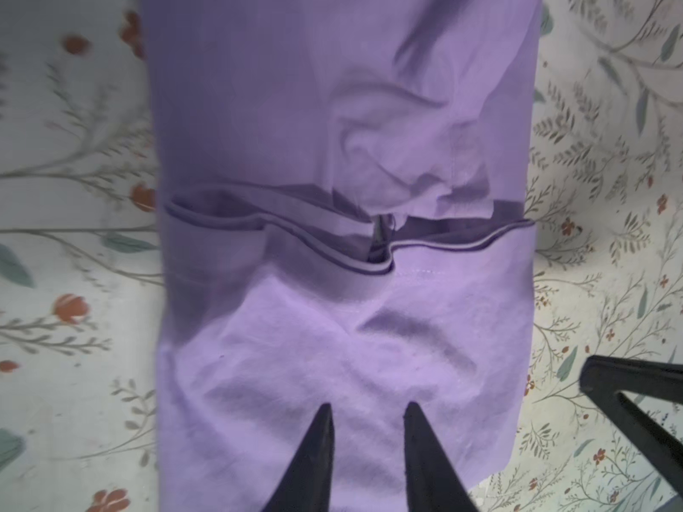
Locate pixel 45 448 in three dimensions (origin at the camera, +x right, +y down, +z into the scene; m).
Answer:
(-0.129, 0.079, 0.139)

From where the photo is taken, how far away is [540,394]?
234mm

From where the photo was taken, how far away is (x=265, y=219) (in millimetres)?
123

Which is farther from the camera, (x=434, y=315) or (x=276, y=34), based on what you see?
(x=434, y=315)

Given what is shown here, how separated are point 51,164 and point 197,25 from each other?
0.076m

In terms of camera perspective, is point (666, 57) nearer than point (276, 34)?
No

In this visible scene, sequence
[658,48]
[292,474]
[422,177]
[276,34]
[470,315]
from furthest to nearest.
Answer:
1. [658,48]
2. [470,315]
3. [422,177]
4. [276,34]
5. [292,474]

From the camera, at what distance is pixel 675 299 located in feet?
0.903

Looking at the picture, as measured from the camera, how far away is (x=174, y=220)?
0.373ft

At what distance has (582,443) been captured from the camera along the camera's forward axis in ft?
0.877

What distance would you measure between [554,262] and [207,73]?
0.251 m

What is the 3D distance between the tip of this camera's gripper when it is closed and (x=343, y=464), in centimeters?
8.1

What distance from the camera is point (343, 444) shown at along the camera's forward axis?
15.5cm

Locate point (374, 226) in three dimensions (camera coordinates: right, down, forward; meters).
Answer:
(0.017, -0.013, 0.140)

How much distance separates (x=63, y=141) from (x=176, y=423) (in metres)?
0.116

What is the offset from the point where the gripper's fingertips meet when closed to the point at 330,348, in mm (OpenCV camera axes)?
(-13, -8, 50)

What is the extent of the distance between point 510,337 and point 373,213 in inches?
4.84

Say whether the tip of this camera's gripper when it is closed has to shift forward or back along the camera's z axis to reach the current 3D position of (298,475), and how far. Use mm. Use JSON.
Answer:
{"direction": "back", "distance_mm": 27}

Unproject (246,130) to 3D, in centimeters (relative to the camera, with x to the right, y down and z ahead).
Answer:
(-3.9, -4.9, 12.3)

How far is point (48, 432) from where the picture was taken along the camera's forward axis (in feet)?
0.455

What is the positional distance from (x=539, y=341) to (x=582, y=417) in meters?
0.114

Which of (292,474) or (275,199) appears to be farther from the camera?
(275,199)

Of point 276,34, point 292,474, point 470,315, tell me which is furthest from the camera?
point 470,315

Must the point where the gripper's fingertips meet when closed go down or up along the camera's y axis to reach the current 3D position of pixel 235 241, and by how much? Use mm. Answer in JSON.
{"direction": "up", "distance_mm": 56}

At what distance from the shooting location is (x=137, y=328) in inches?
5.54

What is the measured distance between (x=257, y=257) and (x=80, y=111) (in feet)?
0.282

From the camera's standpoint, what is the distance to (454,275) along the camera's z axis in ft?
0.491
